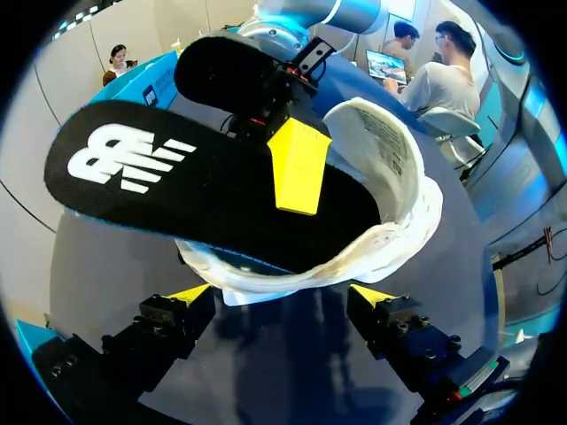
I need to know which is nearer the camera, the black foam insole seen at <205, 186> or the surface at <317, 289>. black foam insole seen at <205, 186>
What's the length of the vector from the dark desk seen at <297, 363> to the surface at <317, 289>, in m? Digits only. 0.084
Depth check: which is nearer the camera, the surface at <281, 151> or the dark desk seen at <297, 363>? surface at <281, 151>
